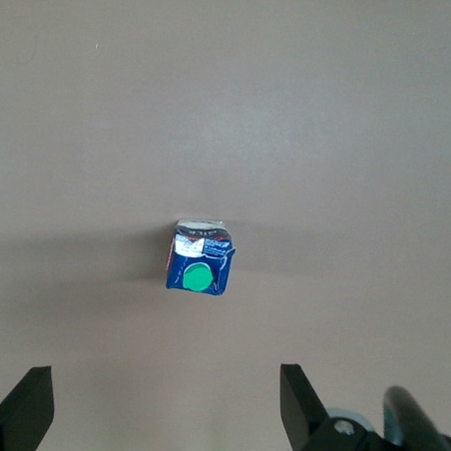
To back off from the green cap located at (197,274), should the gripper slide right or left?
left
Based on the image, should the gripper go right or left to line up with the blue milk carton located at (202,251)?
right
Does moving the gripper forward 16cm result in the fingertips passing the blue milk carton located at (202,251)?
no
